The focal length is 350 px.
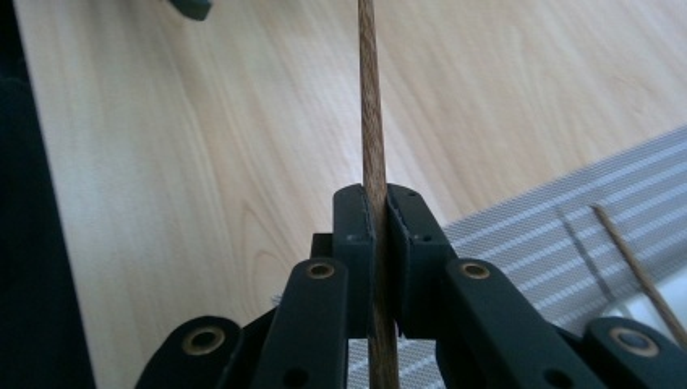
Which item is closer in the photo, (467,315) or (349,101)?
(467,315)

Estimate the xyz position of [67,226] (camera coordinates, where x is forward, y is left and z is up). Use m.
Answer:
(0.200, 0.157, -0.018)

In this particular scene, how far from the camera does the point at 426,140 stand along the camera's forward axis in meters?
0.231

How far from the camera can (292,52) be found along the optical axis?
0.245 m

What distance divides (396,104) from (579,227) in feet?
0.461

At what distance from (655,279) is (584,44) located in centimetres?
17.4

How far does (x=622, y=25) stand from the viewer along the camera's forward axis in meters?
0.274

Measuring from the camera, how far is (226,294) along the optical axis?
0.194 meters

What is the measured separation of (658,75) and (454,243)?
21.2 cm

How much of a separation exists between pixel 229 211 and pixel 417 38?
0.592 ft

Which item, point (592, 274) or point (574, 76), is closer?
point (592, 274)

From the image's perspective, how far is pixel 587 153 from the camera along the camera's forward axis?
23.7cm

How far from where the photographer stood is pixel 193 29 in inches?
9.67

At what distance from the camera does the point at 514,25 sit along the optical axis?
0.266 m

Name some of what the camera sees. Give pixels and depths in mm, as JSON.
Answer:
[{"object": "thin stick", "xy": [632, 260], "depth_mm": 216}]

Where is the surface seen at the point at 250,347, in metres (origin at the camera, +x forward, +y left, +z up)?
(0.061, 0.016, -0.027)

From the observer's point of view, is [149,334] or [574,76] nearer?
[149,334]

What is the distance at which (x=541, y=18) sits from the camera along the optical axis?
0.270 metres
